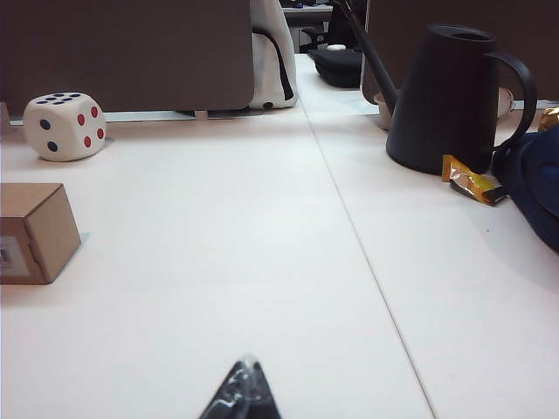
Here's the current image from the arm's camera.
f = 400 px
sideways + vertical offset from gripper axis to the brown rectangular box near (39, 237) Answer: left 19.8 cm, down 11.2 cm
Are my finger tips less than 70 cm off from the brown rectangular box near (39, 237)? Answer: yep
